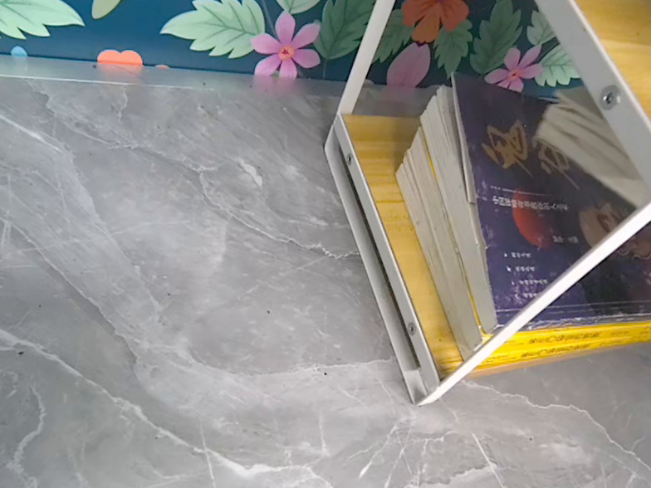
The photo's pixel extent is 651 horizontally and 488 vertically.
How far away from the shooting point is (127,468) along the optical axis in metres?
0.275

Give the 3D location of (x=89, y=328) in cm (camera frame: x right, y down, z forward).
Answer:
(-13.3, 4.6, 31.2)

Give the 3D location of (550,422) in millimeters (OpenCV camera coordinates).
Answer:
(157, 119, 375)

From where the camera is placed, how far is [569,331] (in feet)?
1.109

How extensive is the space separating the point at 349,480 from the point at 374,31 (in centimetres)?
26.2

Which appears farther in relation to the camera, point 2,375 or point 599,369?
point 599,369

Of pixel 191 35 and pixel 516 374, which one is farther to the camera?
pixel 191 35

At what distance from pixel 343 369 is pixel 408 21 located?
303mm

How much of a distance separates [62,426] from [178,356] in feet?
0.228

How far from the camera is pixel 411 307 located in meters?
0.348

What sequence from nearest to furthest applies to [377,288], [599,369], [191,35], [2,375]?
[2,375], [377,288], [599,369], [191,35]

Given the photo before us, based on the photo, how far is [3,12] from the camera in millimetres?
406

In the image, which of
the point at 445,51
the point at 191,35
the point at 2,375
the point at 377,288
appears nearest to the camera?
the point at 2,375

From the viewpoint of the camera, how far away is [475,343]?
32.3 cm

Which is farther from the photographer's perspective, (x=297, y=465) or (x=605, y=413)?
(x=605, y=413)

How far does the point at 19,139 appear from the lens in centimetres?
36.9

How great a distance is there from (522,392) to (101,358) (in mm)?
277

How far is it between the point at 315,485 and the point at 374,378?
0.255 ft

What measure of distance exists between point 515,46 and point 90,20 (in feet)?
1.237

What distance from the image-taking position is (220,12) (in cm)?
45.3

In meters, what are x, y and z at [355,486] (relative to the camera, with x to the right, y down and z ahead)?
(0.017, 0.133, 0.307)

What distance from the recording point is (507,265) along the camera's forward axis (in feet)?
1.064

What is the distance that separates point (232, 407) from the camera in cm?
31.1
